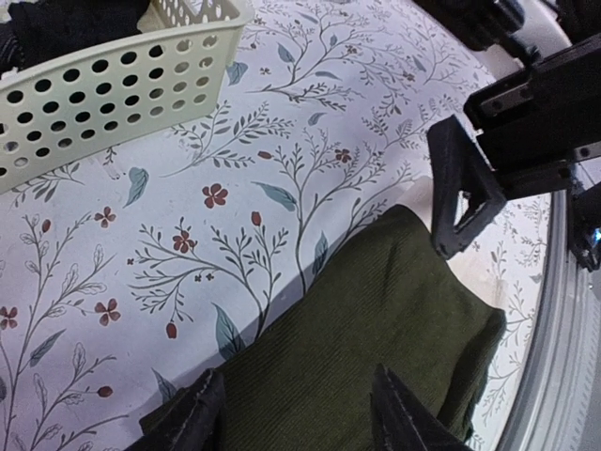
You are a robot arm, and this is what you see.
In this picture, how far from the camera is the spot at <77, 127> in inches? Digits only.
5.6
Could you check which is nearer to the camera, the spot at <487, 385> or the spot at <368, 122>?
spot at <487, 385>
i need the depth for the spot at <300, 408>
Measure in inches. Digits only.
5.7
What's the depth of the spot at <255, 273> in this frame in inches? Digits only.
7.1
Which of the two, the spot at <378, 141> or the spot at <202, 129>, is further from the camera?
spot at <378, 141>
Straight-line distance, the spot at <368, 122> to the spot at <202, 129> in inches? Digits only.
5.7
